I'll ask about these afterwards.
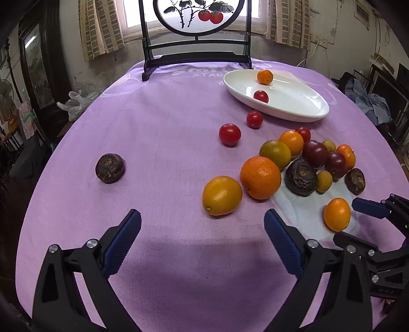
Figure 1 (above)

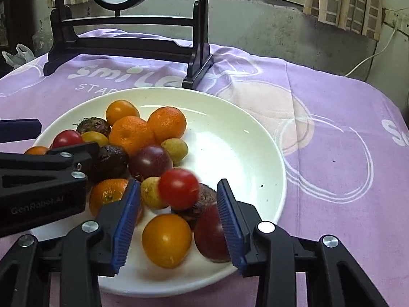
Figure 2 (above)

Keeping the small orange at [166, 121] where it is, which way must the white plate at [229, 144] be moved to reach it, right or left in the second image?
Left
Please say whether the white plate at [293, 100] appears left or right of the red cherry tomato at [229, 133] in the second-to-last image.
Right
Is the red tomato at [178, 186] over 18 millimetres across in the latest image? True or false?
True
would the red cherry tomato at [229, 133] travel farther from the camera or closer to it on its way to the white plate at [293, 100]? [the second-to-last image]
Farther
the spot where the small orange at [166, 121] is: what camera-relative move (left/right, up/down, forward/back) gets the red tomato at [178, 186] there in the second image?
13 millimetres to the left, 46 millimetres up, 90 millimetres forward
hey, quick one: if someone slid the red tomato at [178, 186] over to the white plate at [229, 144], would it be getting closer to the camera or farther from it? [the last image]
Farther
